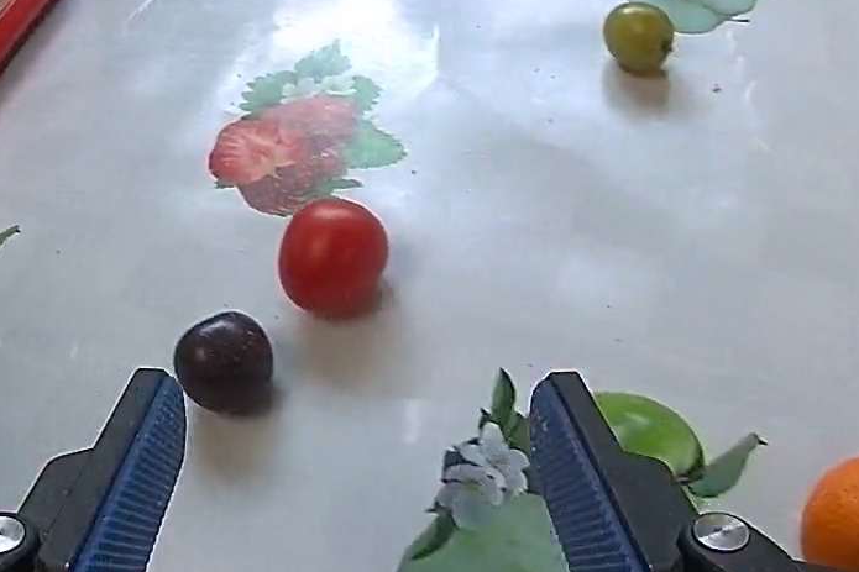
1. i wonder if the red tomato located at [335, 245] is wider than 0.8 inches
Yes
